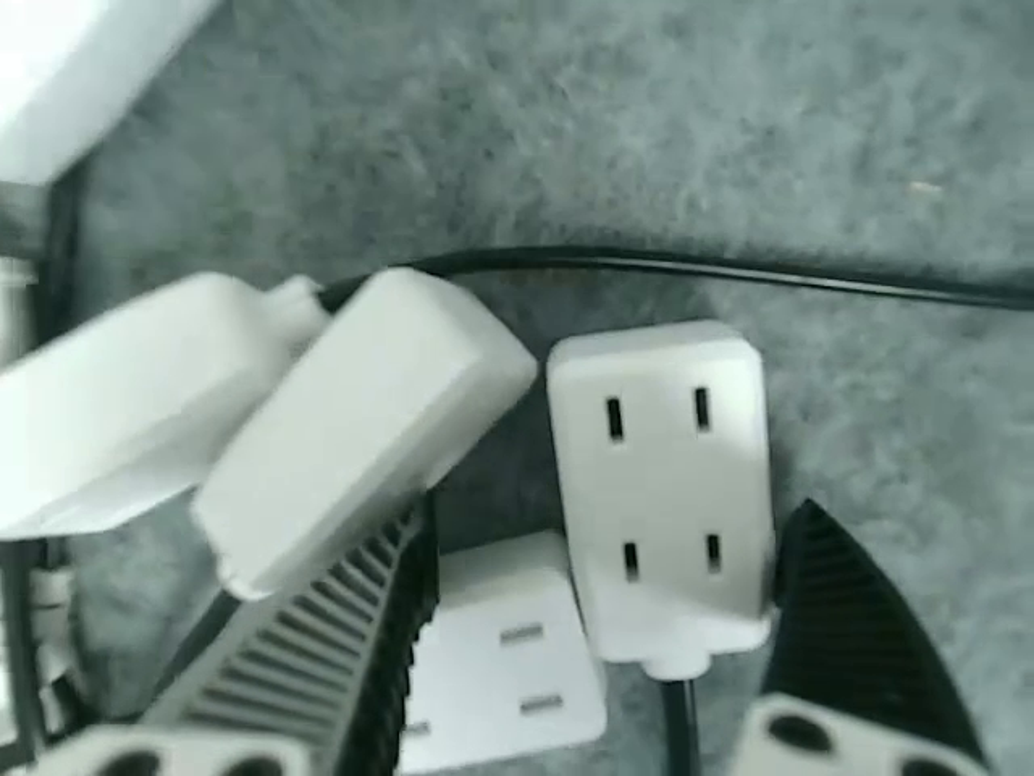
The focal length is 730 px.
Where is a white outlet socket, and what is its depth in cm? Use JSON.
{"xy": [663, 485], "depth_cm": 10.6}
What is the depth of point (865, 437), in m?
0.121
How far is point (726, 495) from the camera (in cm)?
10.5
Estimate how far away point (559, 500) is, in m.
0.129
